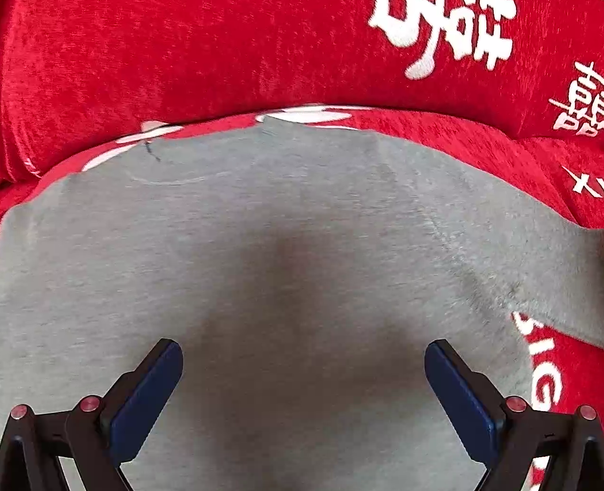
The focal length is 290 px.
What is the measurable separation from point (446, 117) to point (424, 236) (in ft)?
0.747

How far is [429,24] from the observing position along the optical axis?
8.34 inches

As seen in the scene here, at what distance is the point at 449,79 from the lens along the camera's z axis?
0.862ft

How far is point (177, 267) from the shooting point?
0.579 feet

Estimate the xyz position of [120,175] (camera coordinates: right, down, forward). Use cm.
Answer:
(-17.7, -7.0, 24.2)

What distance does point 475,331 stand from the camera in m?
0.139

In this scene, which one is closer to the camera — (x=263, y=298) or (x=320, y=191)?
(x=263, y=298)

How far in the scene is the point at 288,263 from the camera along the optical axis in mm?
175

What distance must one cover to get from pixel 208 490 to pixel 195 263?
0.134m

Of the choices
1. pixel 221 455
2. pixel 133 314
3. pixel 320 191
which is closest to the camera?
pixel 221 455

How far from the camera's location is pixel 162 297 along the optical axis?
16.4 centimetres

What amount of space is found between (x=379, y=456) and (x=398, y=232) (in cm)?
13.5

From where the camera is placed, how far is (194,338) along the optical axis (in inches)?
5.85

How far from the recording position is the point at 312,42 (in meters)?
0.233

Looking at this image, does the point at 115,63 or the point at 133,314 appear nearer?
the point at 133,314

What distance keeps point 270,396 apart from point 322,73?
0.941ft

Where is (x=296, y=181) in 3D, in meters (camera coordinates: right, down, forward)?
(-0.004, -0.048, 0.218)

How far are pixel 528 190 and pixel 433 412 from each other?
0.820ft

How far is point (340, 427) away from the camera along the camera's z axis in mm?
120

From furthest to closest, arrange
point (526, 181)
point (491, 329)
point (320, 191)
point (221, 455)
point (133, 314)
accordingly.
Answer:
point (526, 181) > point (320, 191) > point (133, 314) > point (491, 329) > point (221, 455)

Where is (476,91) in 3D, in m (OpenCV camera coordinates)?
(0.210, -0.189, 0.274)

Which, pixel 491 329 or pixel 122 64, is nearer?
pixel 491 329

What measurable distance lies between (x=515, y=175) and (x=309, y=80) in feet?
0.794
